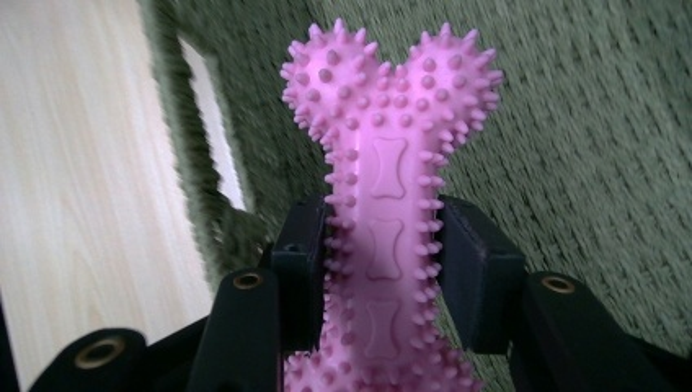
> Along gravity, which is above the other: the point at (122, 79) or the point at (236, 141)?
the point at (236, 141)
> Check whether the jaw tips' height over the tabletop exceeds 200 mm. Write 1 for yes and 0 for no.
0
